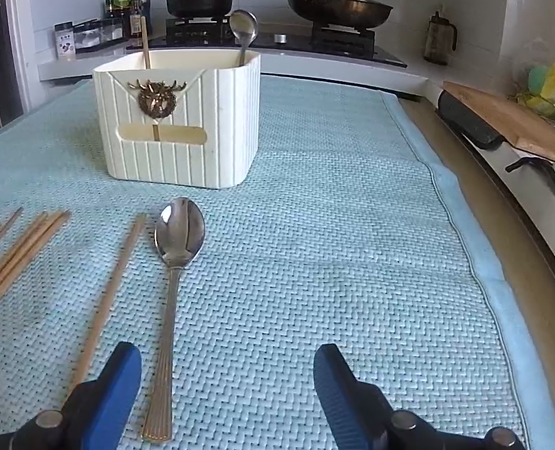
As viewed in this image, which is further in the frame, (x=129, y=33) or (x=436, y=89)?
(x=129, y=33)

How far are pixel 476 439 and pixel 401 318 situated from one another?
179mm

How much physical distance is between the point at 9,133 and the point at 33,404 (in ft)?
1.795

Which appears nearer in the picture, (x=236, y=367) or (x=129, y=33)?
(x=236, y=367)

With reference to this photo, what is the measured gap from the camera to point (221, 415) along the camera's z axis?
173 mm

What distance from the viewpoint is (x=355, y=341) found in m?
0.225

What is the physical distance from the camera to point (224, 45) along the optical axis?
2.760 feet

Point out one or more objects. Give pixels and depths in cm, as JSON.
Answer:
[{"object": "spoon", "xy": [172, 281], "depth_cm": 25.0}]

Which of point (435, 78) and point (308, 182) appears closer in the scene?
point (308, 182)

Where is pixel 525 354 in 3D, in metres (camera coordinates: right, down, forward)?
(0.199, 0.094, 0.219)

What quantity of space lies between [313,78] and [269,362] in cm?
71.7

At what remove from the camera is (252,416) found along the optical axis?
0.574 ft

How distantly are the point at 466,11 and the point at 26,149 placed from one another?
125.0 cm

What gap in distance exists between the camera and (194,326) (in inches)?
8.76

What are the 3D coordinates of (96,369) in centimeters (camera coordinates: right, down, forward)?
(-10.7, 8.7, 18.4)

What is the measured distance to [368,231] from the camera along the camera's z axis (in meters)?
0.328

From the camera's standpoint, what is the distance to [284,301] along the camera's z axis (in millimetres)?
248

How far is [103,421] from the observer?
70 mm
